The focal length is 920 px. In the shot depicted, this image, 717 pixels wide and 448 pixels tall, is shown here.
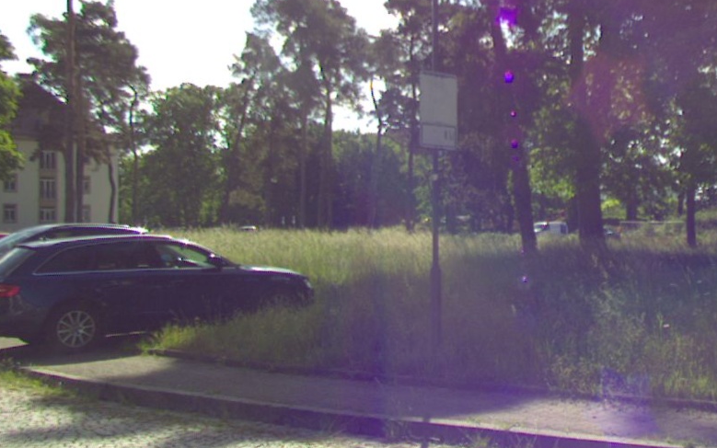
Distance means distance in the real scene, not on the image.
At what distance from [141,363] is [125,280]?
1.91 metres

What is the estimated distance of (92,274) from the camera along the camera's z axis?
12.3 meters

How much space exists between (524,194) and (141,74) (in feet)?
158

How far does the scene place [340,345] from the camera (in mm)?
9962

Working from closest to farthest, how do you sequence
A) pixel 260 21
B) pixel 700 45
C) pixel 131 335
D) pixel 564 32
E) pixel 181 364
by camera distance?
1. pixel 181 364
2. pixel 131 335
3. pixel 700 45
4. pixel 564 32
5. pixel 260 21

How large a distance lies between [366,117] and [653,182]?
42.1 meters

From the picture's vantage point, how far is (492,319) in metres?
9.46

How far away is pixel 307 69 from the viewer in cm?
6920

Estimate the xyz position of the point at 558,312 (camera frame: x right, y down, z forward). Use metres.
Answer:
(2.08, 0.89, 9.32)

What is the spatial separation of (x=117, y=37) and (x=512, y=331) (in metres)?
67.9

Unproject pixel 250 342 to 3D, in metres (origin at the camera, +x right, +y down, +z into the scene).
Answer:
(-1.18, 1.32, 10.95)

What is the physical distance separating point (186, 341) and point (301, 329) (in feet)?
5.10

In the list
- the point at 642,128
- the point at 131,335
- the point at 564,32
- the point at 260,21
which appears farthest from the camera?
the point at 260,21

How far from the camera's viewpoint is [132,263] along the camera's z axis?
13152 millimetres

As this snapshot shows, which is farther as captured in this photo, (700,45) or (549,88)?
(549,88)

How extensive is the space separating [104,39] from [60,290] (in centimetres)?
6266

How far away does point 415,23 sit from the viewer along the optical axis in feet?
234

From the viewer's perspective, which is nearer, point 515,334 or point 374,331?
point 515,334

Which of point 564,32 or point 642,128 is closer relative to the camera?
point 642,128

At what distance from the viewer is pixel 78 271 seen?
12.2 m

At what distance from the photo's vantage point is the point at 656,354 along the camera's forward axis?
799 centimetres

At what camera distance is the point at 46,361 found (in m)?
11.9

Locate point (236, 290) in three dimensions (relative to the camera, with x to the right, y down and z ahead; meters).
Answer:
(-1.64, 0.89, 13.27)
